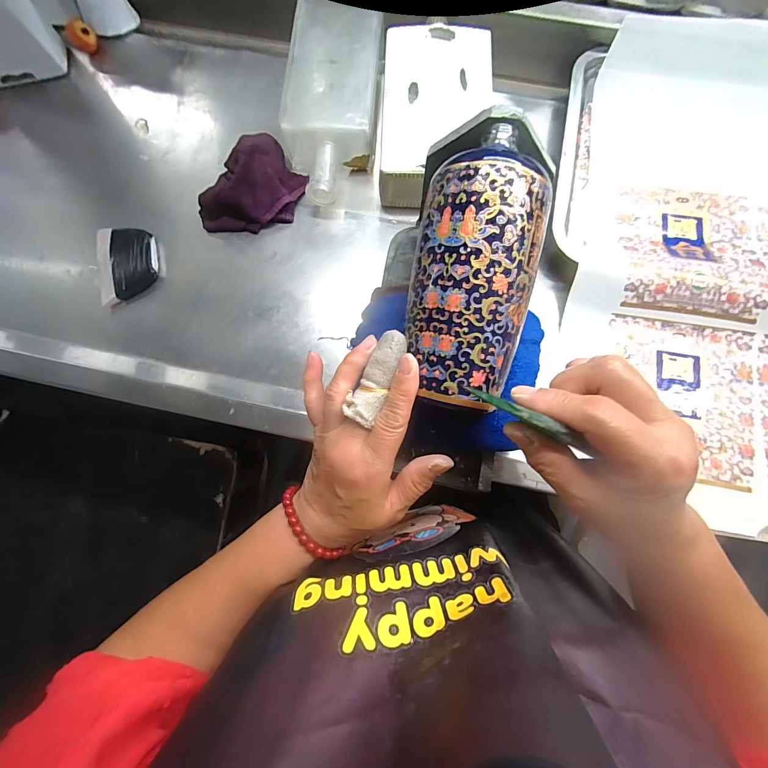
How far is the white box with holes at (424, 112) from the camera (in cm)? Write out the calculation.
Edges: (432, 23), (416, 208)
Physical size ~ 18.9 cm
Size in pixels = sqrt((432 - 416)**2 + (208 - 23)**2) = 186 px
Focal length ~ 350 px
Distance from the camera = focal length * physical size / size in pixels = 350 * 18.9 / 186 = 35.6 cm
